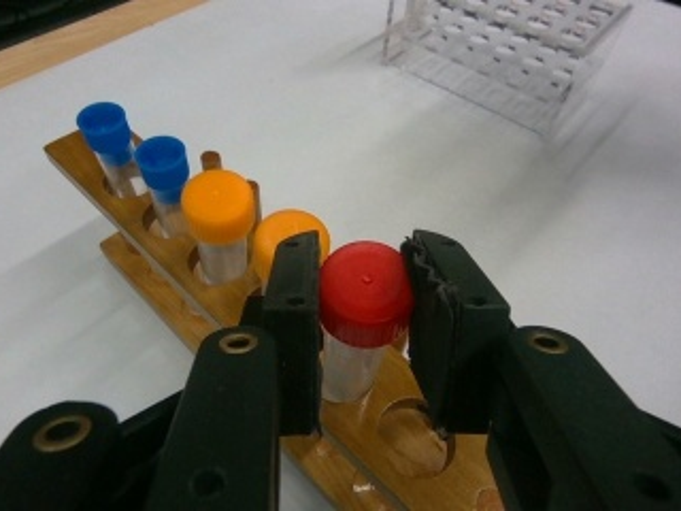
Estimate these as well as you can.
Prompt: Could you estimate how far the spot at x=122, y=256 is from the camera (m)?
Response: roughly 0.250m

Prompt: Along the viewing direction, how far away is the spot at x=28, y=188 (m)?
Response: roughly 0.298m

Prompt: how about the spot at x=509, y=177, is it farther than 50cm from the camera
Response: no

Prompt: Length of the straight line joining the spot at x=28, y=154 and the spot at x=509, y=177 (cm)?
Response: roughly 34.0cm

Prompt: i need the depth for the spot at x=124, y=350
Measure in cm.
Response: roughly 23.3cm

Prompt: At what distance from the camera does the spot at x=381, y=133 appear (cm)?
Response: roughly 34.9cm

